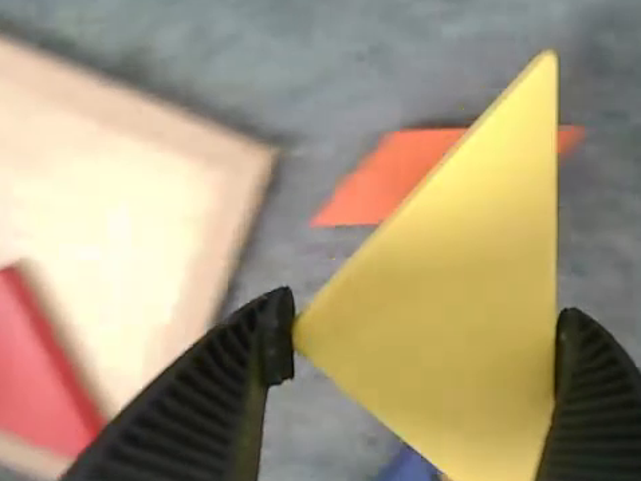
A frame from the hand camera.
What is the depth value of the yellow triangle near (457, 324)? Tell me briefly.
From the lens, the yellow triangle near (457, 324) is about 4 inches away.

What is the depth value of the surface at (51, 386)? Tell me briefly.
From the lens, the surface at (51, 386) is about 7 inches away.

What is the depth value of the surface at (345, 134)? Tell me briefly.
From the lens, the surface at (345, 134) is about 7 inches away.

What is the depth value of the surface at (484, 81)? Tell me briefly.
From the lens, the surface at (484, 81) is about 7 inches away.

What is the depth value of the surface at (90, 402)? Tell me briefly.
From the lens, the surface at (90, 402) is about 8 inches away.

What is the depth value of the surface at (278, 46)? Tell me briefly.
From the lens, the surface at (278, 46) is about 7 inches away.

